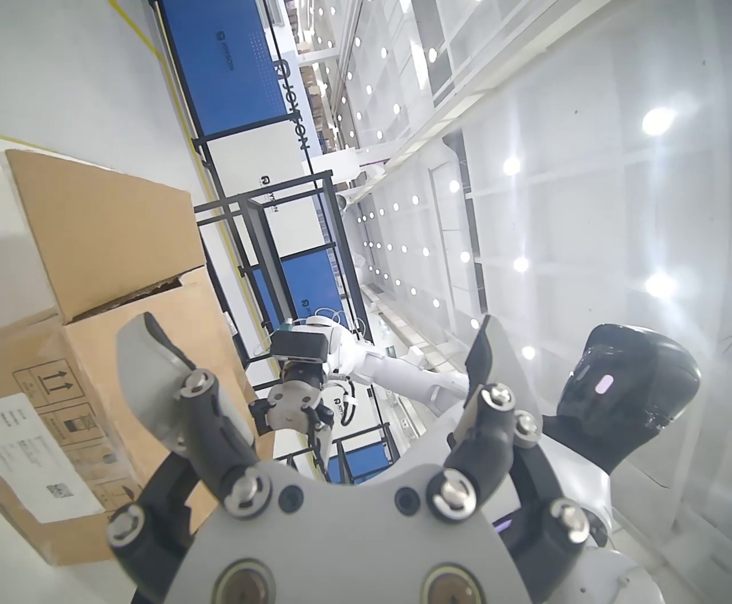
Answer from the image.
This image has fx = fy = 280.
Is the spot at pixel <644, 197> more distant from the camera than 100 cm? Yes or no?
Yes
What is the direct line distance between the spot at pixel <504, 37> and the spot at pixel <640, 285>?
367 cm
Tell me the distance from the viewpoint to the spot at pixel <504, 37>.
341 cm
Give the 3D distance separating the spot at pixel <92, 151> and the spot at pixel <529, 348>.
569 cm
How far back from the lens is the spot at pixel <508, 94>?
385 cm
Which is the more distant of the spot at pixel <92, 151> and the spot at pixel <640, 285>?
The spot at pixel <640, 285>
